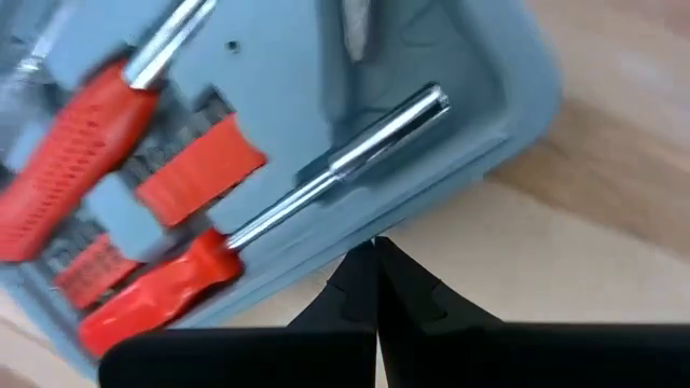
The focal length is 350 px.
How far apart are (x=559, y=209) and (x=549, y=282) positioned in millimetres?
24

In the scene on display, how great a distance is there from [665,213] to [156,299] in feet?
0.534

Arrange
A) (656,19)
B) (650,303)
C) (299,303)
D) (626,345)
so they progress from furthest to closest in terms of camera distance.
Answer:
1. (299,303)
2. (650,303)
3. (656,19)
4. (626,345)

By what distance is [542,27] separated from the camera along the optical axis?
90 millimetres

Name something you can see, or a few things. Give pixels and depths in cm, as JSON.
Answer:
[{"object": "red handle", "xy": [174, 285], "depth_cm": 12.3}]

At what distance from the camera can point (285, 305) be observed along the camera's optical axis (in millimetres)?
147

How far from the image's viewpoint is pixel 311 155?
4.09 inches

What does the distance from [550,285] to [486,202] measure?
34 mm

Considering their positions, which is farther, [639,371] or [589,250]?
[589,250]

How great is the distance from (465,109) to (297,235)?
6.3cm

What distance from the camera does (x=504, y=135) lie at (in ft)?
0.303

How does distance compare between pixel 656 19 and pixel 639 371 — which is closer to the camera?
pixel 639 371

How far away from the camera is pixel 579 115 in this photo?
0.302 feet

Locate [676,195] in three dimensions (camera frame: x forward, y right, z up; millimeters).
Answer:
(92, 88, 0)

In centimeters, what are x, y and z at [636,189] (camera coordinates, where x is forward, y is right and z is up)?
(9.4, 8.0, 0.2)

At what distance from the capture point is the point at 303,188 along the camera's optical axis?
0.108 meters

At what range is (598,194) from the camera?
98mm

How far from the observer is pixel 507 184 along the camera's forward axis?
105 mm
